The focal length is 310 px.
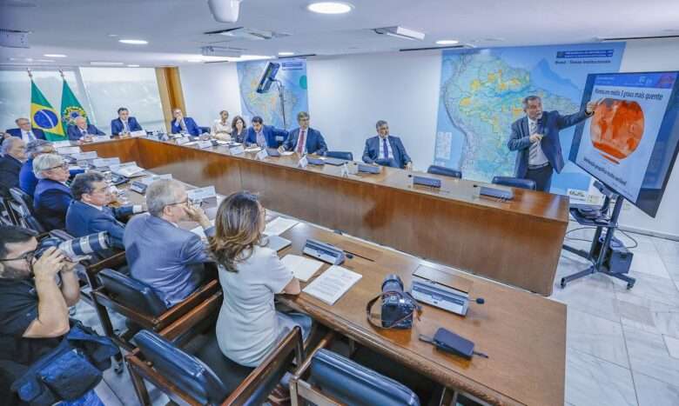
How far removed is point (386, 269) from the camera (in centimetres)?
172

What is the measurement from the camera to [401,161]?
450 centimetres

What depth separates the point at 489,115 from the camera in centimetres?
452

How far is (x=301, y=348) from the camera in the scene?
58.9 inches

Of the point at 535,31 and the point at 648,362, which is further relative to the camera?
the point at 535,31

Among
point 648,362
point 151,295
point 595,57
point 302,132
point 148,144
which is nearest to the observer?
point 151,295

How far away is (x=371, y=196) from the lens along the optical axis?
326 centimetres

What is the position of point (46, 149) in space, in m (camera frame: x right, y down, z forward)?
(-3.12, -0.58, 3.26)

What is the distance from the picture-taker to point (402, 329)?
132cm

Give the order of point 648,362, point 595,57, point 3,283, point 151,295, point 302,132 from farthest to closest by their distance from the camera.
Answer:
point 302,132
point 595,57
point 648,362
point 151,295
point 3,283

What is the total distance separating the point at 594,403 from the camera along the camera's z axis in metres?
1.78

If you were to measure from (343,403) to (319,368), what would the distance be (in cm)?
18

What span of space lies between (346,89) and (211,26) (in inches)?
148

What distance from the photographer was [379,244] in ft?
11.1

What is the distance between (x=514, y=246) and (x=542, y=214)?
348mm

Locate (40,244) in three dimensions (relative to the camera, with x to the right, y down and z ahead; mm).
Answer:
(-1319, 184, 1349)

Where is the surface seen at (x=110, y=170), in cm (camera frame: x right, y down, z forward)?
(-290, -41, 387)

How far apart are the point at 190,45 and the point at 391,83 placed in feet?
10.5

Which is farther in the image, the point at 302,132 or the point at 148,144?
the point at 148,144

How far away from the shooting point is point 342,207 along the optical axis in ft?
11.7

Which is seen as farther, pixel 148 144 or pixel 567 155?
pixel 148 144

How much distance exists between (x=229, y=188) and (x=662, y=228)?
18.8 ft

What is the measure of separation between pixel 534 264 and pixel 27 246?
3.16 m
